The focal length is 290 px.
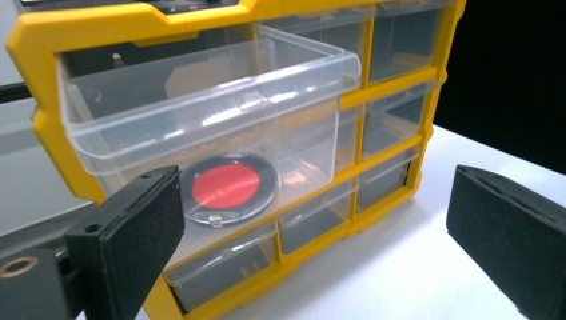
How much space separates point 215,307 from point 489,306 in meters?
0.306

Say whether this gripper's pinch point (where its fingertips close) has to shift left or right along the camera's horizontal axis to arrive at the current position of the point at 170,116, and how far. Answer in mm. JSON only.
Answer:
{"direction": "left", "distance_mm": 47}

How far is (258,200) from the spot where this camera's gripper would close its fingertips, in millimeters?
57

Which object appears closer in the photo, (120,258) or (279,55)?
(120,258)

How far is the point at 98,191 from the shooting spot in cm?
18.6

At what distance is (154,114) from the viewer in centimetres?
9.3

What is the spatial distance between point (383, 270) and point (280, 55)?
1.002 feet

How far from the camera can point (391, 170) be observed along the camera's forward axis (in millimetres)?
388

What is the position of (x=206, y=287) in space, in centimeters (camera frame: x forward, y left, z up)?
(30.6, 8.2, -13.5)

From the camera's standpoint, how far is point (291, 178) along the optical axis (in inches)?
6.65

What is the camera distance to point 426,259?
37.7 centimetres

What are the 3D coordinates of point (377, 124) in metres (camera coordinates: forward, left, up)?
(0.341, -0.110, 0.042)

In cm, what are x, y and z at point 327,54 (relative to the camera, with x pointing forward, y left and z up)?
(14.4, -2.2, 5.3)

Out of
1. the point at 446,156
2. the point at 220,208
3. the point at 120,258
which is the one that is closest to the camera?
the point at 120,258

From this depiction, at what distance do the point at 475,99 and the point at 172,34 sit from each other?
122.3 centimetres

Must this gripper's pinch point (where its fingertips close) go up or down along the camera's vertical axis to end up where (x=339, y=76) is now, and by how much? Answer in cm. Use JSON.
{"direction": "up", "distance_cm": 4.5}

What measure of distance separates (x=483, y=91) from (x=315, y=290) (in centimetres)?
107.3

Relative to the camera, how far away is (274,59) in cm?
19.0

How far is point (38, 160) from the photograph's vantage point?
45.02 inches

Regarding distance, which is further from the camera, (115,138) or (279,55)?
(279,55)

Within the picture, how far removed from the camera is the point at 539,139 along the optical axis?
0.946m

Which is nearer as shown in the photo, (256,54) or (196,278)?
(256,54)

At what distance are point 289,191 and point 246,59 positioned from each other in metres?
0.088

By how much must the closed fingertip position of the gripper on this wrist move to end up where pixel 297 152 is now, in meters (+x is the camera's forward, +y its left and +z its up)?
(0.051, 0.002, 0.012)

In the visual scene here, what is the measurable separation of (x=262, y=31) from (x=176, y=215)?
0.148m

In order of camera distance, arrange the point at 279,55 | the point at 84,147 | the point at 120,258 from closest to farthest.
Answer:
the point at 120,258 → the point at 84,147 → the point at 279,55

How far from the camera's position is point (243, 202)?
0.531ft
